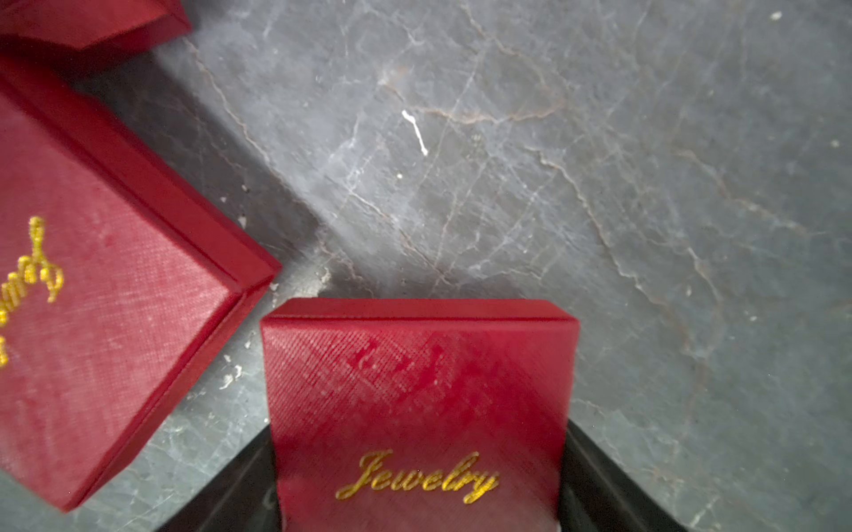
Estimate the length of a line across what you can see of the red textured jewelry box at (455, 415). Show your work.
True span ≈ 7.9 cm
Edges: (270, 415), (567, 415)
Apparent span = 567 − 270 = 297 px
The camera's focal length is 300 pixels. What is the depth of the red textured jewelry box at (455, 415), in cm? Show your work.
Distance = focal length × true span / apparent span = 300 × 7.9 / 297 = 8.0 cm
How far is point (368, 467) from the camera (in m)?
0.080
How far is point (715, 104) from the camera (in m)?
0.101
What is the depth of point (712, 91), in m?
0.101
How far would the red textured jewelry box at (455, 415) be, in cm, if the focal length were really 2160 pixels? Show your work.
Distance = focal length × true span / apparent span = 2160 × 7.9 / 297 = 57.5 cm
